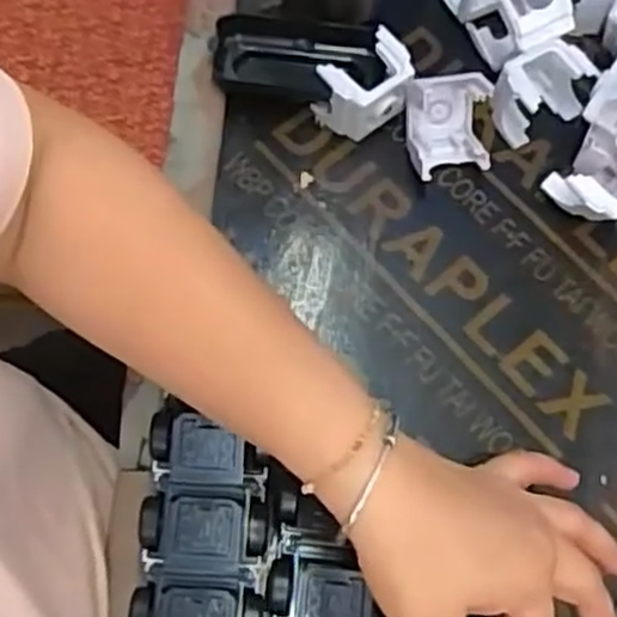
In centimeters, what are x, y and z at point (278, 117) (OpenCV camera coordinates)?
(-2.0, -12.3, 53.8)

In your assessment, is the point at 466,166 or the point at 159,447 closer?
the point at 159,447

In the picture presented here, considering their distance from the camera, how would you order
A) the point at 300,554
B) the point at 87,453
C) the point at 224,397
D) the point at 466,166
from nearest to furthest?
1. the point at 224,397
2. the point at 300,554
3. the point at 87,453
4. the point at 466,166

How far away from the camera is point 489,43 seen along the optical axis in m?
0.557

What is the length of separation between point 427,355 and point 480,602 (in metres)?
0.183

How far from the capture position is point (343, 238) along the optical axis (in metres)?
0.509

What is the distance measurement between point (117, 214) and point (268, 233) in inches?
7.33

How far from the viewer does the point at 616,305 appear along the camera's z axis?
506mm

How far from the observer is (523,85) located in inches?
20.02

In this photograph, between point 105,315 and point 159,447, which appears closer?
point 105,315

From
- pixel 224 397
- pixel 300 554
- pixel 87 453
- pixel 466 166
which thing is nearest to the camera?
pixel 224 397

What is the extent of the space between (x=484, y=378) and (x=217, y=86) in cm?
24.6

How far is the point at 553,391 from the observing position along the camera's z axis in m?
0.483

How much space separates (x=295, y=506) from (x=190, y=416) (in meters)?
0.069

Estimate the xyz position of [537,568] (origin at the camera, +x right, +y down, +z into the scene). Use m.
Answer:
(0.090, 0.102, 0.328)

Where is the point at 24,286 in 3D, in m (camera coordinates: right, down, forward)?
(-0.121, -0.009, 0.355)

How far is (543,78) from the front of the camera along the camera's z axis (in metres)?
0.546

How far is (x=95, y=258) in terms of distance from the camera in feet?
1.104

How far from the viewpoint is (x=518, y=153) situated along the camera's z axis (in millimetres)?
535

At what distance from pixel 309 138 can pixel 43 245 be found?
23.9cm

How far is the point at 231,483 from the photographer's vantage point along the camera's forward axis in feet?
1.338

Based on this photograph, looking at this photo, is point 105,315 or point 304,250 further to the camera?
point 304,250

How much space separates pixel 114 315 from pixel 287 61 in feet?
0.868
